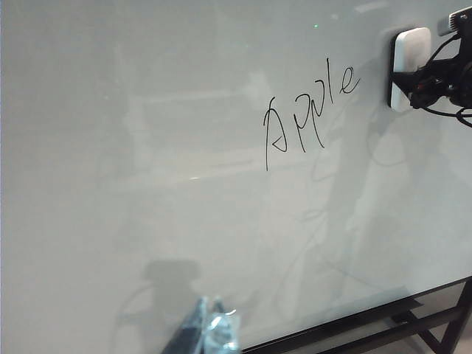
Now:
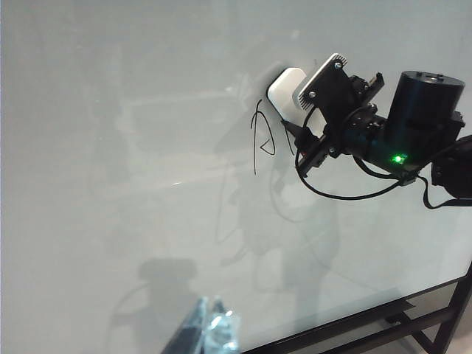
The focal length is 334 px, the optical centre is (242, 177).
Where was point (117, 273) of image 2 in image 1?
[124, 273]
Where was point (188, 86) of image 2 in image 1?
[200, 81]
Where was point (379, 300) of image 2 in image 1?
[386, 300]
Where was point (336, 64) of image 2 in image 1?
moved
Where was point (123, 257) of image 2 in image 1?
[130, 255]
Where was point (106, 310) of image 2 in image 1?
[112, 309]
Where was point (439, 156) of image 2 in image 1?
moved
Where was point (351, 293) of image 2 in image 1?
[358, 292]
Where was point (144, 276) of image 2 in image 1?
[151, 275]
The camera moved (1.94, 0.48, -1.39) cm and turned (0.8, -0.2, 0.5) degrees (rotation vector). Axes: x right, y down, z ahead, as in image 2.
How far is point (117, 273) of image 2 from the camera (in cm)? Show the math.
In image 1: (124, 273)
Lens distortion: small
With the camera's turn undone = (124, 273) rotated by (-0.8, 0.2, -0.5) degrees = (126, 279)
Parallax in x = 126 − 117 = 9 px, too small to triangulate
Estimated depth ≈ 55.2 cm
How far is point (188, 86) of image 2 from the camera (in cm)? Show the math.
In image 1: (200, 81)
Lens distortion: small
With the camera's turn undone = (200, 81) rotated by (-0.8, 0.2, -0.5) degrees = (201, 86)
Parallax in x = 201 − 188 = 13 px
Pixels from centre = 201 − 242 = -41 px
Depth = (focal length × move right − pixels from centre × move ahead) / parallax = (334 × 1.94 − (-41) × (-1.39)) / 13 = (647.96 − 56.99) / 13 = 590.97 / 13 = 45.5 cm
